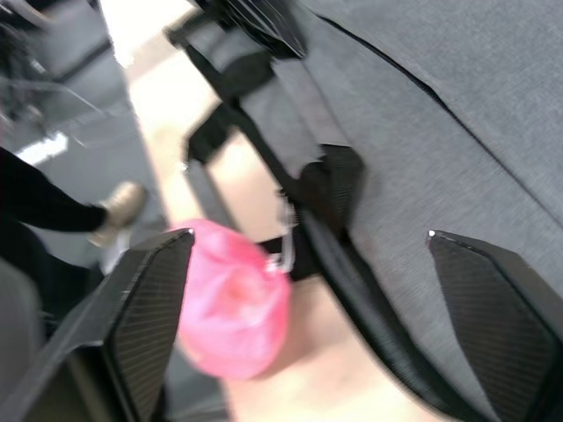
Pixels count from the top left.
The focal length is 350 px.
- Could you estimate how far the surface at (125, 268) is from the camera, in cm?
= 7.1
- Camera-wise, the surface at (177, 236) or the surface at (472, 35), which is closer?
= surface at (177, 236)
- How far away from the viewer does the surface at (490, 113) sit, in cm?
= 16.5
